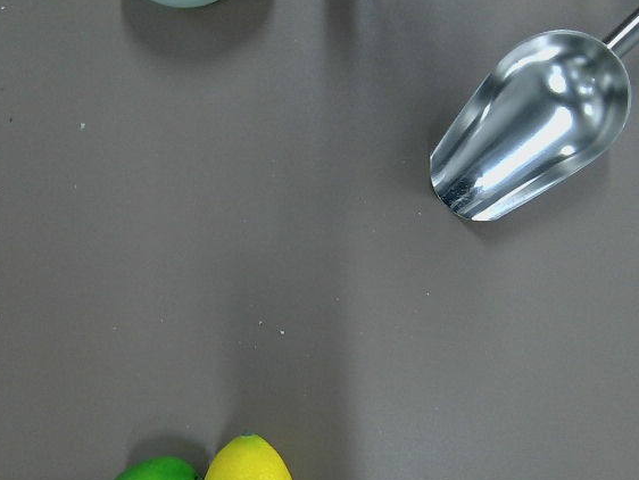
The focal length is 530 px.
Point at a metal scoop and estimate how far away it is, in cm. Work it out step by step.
Location: (530, 130)
Edge pixels: (527, 41), (608, 147)
Size in pixels = √((608 - 527)² + (147 - 41)²) = 133 px
Actual size ≈ 9.6 cm
Depth = focal length · actual size / size in pixels = 530 · 9.6 / 133 = 38.3 cm
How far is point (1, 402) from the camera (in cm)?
44.4
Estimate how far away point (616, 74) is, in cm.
35.9
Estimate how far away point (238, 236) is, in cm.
43.1
